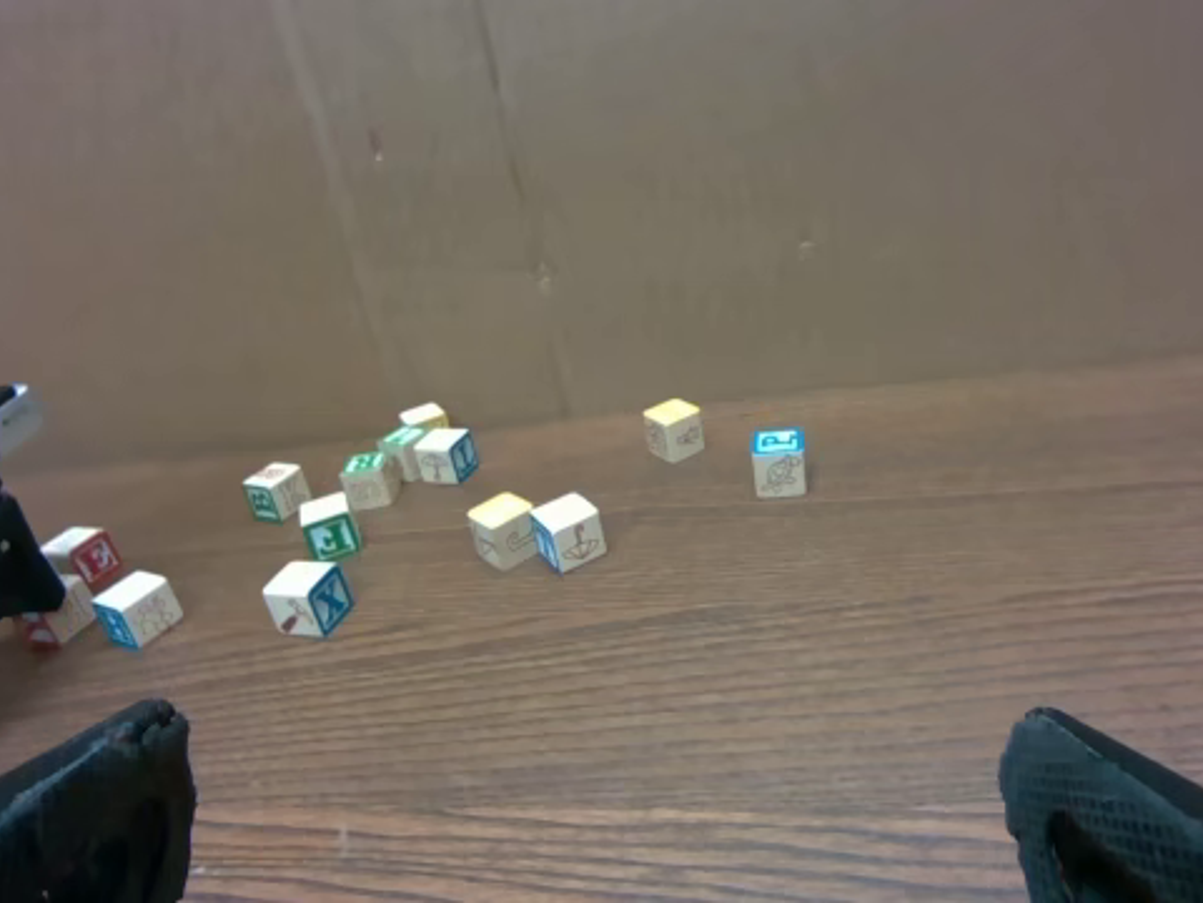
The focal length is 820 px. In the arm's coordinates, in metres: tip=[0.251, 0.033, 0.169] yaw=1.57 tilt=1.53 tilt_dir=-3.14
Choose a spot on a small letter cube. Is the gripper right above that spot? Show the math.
Small letter cube: pixel (778, 442)
Going straight down, the gripper lands: below the picture
Gap right in the picture: about 0.068 m
Gap up in the picture: about 0.364 m
Picture right, in the arm's axes = (cos(yaw), sin(yaw)) = (cos(1.57), sin(1.57)) = (0.001, 1.000)
Picture up, in the arm's axes = (-sin(yaw), cos(yaw)) = (-1.000, 0.001)
Move = gap right * picture right + gap up * picture up = 0.068 * (0.001, 1.000) + 0.364 * (-1.000, 0.001) = (-0.364, 0.068) m
Goal = tip + move = (0.251, 0.033) + (-0.364, 0.068) = (-0.113, 0.101) m
Distance to move = sqrt((-0.364)^2 + 0.068^2) = 0.370 m
Lined up (within 0.02 m)? 0.370 >= 0.02, so no
